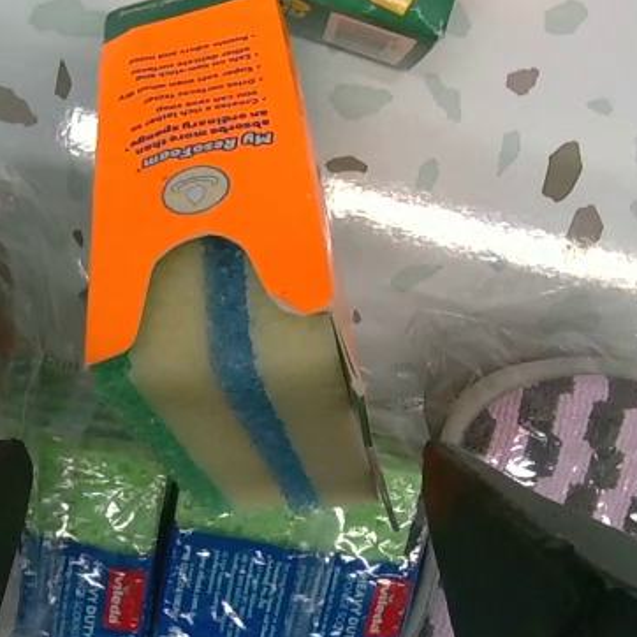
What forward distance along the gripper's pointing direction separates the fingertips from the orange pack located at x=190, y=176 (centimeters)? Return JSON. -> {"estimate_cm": 3.3}
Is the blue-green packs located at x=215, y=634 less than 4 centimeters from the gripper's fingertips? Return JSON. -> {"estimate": false}
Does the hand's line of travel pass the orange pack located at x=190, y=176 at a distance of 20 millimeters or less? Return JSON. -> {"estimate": false}
